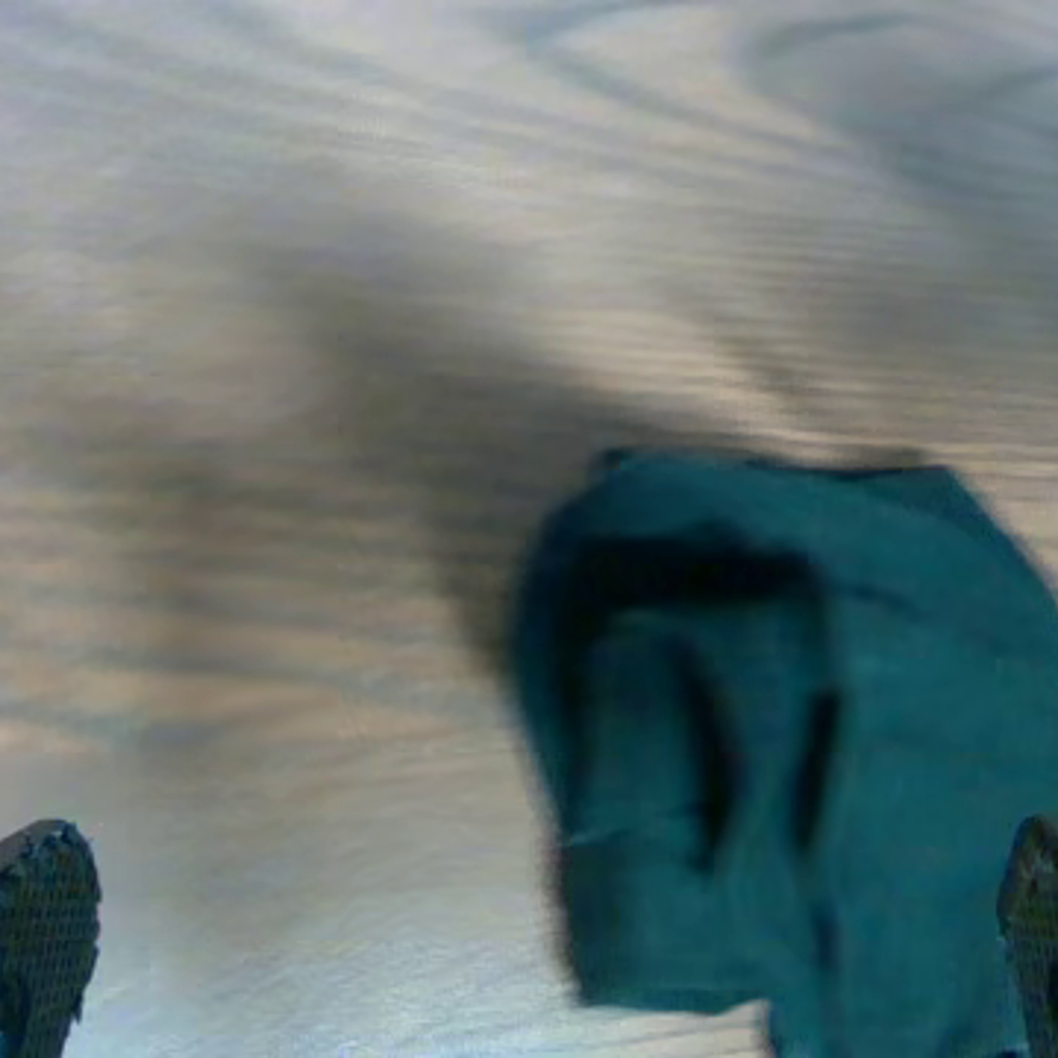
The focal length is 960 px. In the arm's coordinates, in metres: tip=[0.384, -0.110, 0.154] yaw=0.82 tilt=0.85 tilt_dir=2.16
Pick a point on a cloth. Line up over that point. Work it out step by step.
Cloth: pixel (809, 703)
Spot straight below the gripper: (361, 884)
Error right in the picture ≈ 0.109 m
Error up in the picture ≈ 0.046 m
Picture right, in the arm's axes = (cos(yaw), sin(yaw)) = (cos(0.82), sin(0.82)) = (0.682, 0.731)
Picture up, in the arm's axes = (-sin(yaw), cos(yaw)) = (-0.731, 0.682)
Move = error right × picture right + error up × picture up = 0.109 × (0.682, 0.731) + 0.046 × (-0.731, 0.682) = (0.041, 0.111) m
Goal = tip + move = (0.384, -0.110) + (0.041, 0.111) = (0.425, 0.001) m
Length of the move = √(0.041² + 0.111²) = 0.118 m
Already lined up (within 0.02 m)? 0.118 ≥ 0.02, so no
